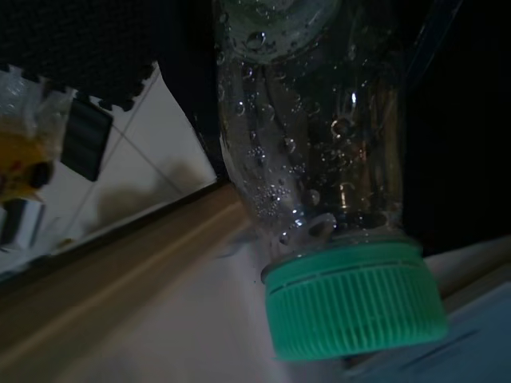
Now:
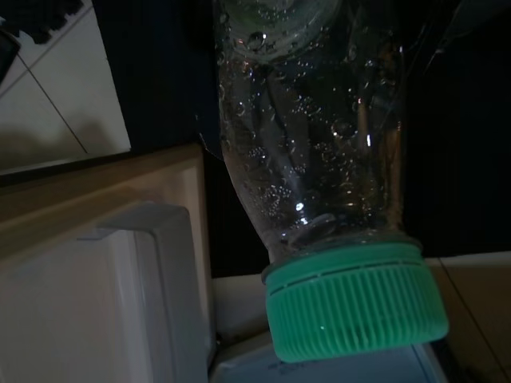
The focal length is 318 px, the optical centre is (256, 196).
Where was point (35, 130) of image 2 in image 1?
[135, 183]
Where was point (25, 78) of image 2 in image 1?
[120, 143]
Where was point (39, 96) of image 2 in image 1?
[134, 154]
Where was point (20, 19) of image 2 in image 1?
[111, 95]
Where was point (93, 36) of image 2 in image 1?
[167, 91]
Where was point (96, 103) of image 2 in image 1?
[179, 147]
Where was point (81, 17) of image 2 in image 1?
[155, 79]
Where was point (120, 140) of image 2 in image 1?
[206, 174]
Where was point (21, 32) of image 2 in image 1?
[112, 106]
